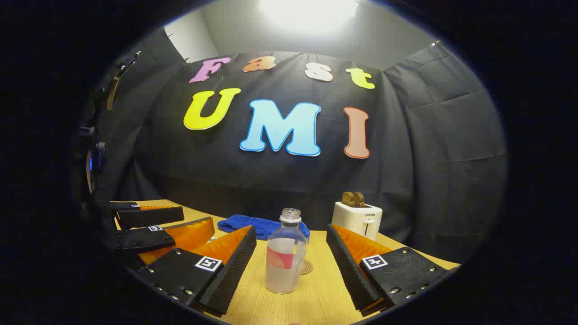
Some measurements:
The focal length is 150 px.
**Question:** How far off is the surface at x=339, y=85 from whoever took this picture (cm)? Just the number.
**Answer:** 65.6

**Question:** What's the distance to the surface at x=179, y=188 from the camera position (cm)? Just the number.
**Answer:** 57.2

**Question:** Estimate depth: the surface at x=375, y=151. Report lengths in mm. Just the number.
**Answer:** 601

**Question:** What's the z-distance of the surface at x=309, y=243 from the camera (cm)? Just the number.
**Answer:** 41.4

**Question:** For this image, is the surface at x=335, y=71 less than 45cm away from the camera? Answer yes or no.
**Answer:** No.

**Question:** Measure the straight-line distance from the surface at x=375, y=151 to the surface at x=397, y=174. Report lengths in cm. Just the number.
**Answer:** 18.7

